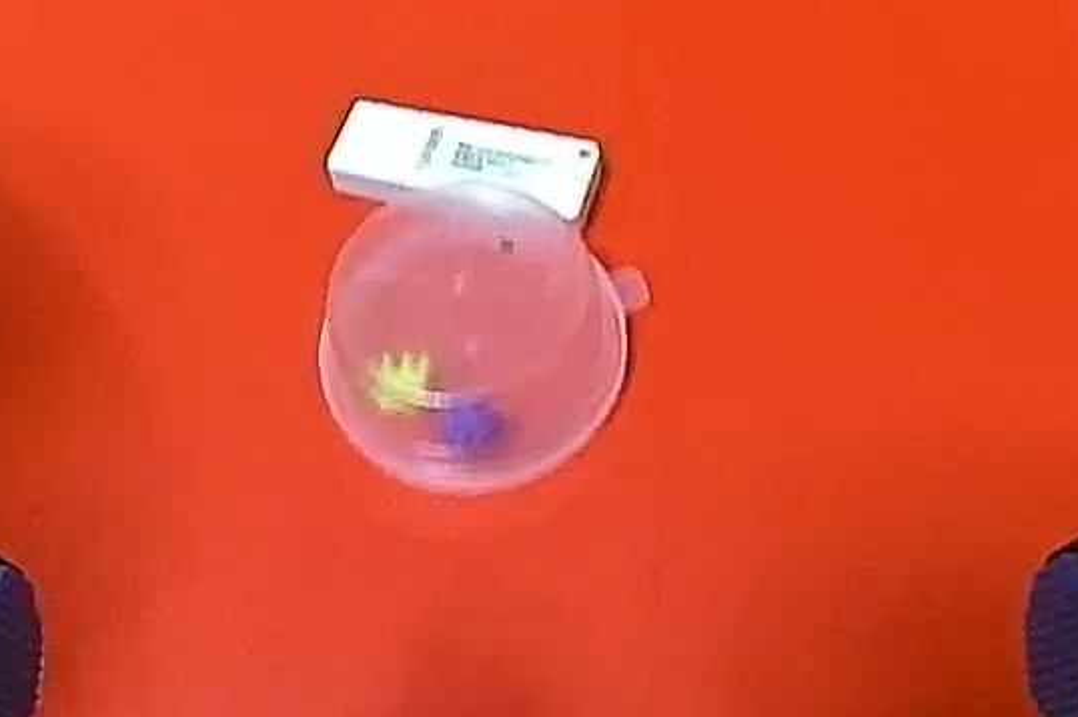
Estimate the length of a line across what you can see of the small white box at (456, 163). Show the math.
Real size ≈ 5.9 cm
Opposite edges: (334, 143), (597, 187)
Size in the image = √((597 - 334)² + (187 - 143)²) = 267 px
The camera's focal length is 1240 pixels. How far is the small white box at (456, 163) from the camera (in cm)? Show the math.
Distance from the camera = focal length · real size / size in the image = 1240 · 5.9 / 267 = 27.4 cm
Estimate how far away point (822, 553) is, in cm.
21.3
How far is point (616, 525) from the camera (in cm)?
22.1
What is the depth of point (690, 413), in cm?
23.3
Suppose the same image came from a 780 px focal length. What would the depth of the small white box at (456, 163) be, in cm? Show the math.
Distance from the camera = focal length · real size / size in the image = 780 · 5.9 / 267 = 17.2 cm
